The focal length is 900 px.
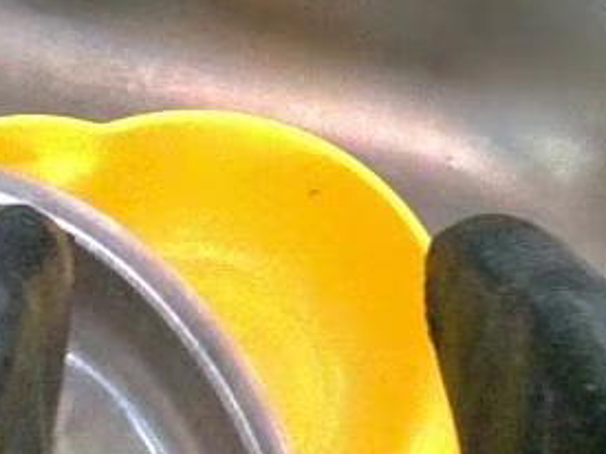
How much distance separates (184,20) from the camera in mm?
264

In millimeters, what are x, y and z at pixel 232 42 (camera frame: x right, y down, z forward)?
(-23, -57, 270)

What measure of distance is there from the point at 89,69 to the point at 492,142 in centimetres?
12.8

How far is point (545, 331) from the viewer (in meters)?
0.077

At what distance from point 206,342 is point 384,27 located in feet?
0.514

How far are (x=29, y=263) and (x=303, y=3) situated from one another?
7.50 inches

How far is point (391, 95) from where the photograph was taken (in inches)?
11.10

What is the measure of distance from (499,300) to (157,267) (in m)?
0.061

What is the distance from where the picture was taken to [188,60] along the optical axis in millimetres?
273

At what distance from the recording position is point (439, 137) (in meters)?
0.286

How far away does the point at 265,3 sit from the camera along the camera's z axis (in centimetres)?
25.8

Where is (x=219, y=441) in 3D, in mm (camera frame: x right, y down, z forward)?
(-13, 32, 131)

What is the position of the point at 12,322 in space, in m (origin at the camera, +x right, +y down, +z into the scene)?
(-0.024, 0.008, 0.070)

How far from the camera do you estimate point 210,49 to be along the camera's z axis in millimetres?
271

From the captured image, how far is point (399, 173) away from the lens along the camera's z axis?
28.5cm

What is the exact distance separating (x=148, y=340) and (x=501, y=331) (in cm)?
6.8

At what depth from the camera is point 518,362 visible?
7.8cm

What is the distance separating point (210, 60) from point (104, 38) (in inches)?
1.34
